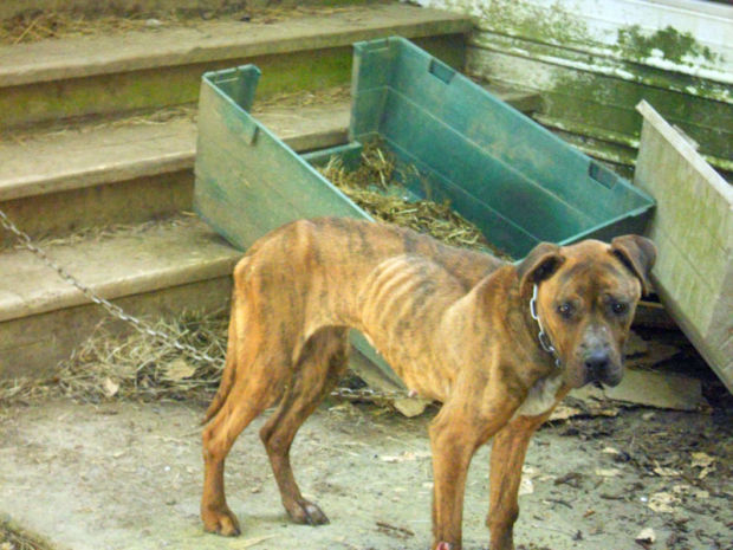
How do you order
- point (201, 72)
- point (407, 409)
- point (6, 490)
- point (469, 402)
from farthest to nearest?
point (201, 72)
point (407, 409)
point (6, 490)
point (469, 402)

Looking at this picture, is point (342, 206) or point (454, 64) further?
point (454, 64)

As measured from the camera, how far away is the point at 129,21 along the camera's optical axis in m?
6.85

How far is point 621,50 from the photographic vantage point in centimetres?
671

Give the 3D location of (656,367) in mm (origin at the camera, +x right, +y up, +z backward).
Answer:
(1387, -441, -6004)

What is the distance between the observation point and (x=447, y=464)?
12.3ft

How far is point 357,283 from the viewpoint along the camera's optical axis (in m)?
4.02

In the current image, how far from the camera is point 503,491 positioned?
4.07 meters

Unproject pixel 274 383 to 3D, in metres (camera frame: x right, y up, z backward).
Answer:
(-0.31, -0.36, -4.18)

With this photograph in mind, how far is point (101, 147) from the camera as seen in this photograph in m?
5.97

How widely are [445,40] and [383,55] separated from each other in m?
1.29

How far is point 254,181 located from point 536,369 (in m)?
2.08

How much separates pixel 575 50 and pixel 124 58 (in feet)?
8.11

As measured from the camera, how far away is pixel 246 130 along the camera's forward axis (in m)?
5.29

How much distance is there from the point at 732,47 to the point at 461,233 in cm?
169

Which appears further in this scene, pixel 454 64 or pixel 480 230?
pixel 454 64

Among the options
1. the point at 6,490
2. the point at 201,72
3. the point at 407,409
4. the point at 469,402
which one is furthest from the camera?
the point at 201,72

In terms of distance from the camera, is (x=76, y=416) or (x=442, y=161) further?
(x=442, y=161)

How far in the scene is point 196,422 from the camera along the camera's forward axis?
521 cm

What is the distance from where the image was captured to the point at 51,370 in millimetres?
5391

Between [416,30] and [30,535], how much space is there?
3967mm

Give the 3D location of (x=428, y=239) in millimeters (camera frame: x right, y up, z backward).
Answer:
(204, 117, -4129)

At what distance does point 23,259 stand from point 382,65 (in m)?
1.99
